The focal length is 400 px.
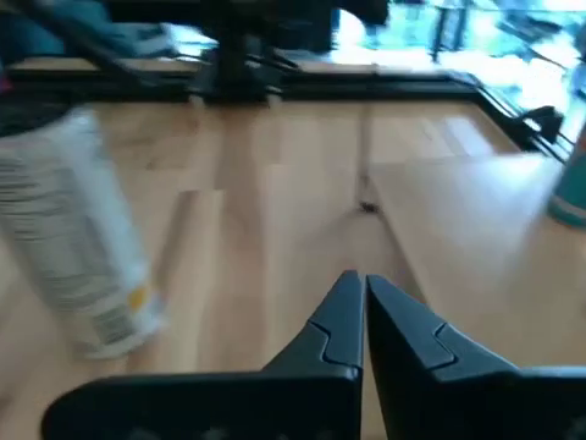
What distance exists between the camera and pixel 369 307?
0.084 metres

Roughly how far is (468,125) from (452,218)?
29.1cm

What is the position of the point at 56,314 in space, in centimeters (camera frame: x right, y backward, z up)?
(-13.1, -23.4, -5.3)

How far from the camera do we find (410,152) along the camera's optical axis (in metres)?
0.473

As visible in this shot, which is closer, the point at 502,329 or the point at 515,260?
the point at 502,329

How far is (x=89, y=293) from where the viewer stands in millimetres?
225

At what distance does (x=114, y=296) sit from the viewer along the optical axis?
235 mm

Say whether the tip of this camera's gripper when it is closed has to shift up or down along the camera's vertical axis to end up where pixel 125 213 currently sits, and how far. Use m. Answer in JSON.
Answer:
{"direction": "up", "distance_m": 0.023}

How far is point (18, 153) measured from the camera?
17.2cm

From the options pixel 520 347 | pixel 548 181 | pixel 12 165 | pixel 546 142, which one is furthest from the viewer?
pixel 546 142

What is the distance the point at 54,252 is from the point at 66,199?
1.20 inches

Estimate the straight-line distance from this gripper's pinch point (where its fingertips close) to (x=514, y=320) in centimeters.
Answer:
16.7

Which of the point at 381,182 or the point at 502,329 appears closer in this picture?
the point at 502,329

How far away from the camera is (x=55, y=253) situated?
20.4 centimetres

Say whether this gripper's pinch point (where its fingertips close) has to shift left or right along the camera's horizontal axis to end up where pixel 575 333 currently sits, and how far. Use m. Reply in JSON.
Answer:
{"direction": "right", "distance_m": 0.145}

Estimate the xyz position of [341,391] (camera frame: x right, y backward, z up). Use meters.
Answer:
(0.004, -0.034, -0.015)

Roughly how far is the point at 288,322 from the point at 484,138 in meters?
0.380

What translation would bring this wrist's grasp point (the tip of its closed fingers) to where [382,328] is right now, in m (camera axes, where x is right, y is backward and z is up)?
(-0.004, 0.029, -0.003)

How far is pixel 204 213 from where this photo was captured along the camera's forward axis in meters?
0.381

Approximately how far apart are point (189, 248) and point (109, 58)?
0.349 meters

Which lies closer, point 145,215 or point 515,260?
point 515,260

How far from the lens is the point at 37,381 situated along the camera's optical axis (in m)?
0.254

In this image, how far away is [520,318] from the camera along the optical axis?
226 mm

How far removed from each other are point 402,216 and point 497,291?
3.57 inches

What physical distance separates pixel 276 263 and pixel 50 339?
0.161m

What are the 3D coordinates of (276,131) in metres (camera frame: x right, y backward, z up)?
(-0.019, -0.511, 0.113)

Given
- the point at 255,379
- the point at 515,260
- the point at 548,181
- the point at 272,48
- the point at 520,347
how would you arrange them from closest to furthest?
the point at 255,379, the point at 520,347, the point at 515,260, the point at 548,181, the point at 272,48
